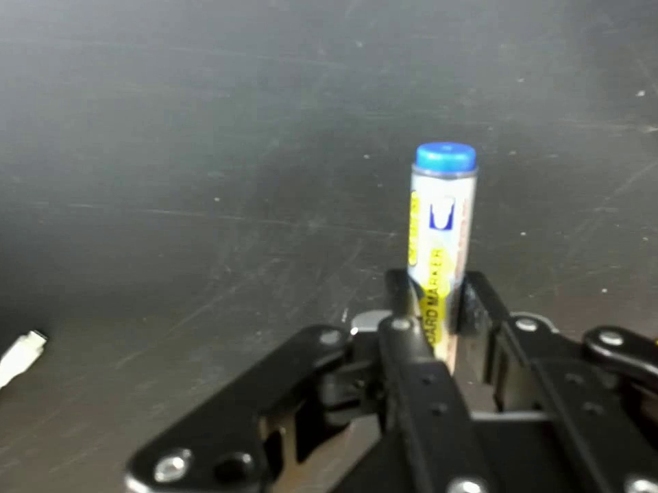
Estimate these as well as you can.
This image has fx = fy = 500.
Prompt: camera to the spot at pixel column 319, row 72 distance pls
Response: Looks like 19.1 cm.

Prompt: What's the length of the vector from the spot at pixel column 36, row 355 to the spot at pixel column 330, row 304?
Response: Around 14.2 cm, point to point.

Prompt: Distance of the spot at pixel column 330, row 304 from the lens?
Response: Approximately 24.3 cm.

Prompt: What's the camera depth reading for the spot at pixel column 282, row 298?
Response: Estimated at 24.0 cm.

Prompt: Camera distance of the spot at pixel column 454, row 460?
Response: Maybe 7.4 cm.

